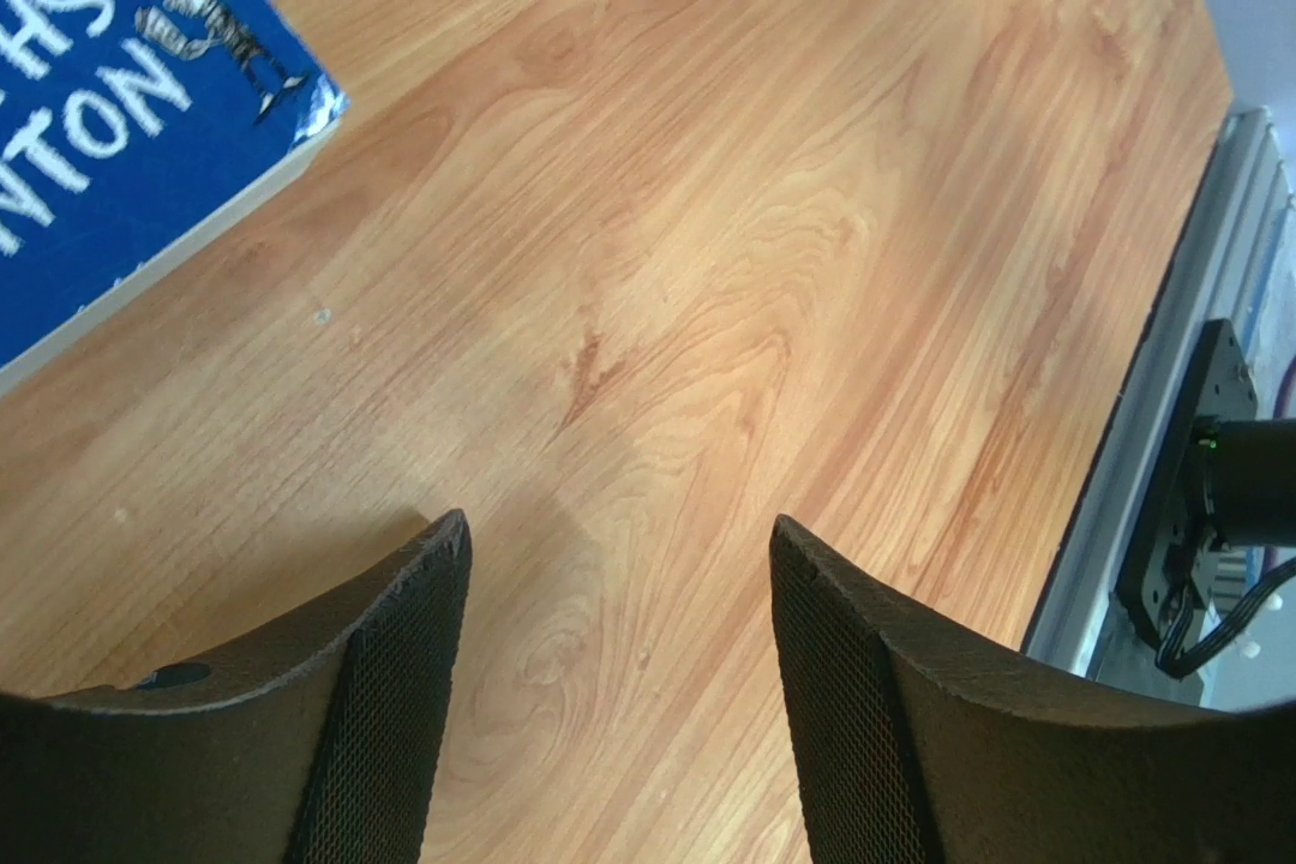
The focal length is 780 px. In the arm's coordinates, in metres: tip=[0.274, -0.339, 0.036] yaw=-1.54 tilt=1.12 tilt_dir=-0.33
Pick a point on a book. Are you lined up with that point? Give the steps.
Book: at (75, 130)
Where the gripper would land if lowered straight down: (545, 537)
Gap right in the picture ≈ -0.090 m
Gap up in the picture ≈ 0.052 m
Picture right, in the arm's axes = (cos(yaw), sin(yaw)) = (cos(-1.54), sin(-1.54)) = (0.031, -1.000)
Picture up, in the arm's axes = (-sin(yaw), cos(yaw)) = (1.000, 0.031)
Move = gap right · picture right + gap up · picture up = -0.090 · (0.031, -1.000) + 0.052 · (1.000, 0.031) = (0.049, 0.092) m
Target = tip + move = (0.274, -0.339) + (0.049, 0.092) = (0.323, -0.247) m
Distance to move = √(0.049² + 0.092²) = 0.104 m
Lined up (within 0.02 m)? 0.104 ≥ 0.02, so no
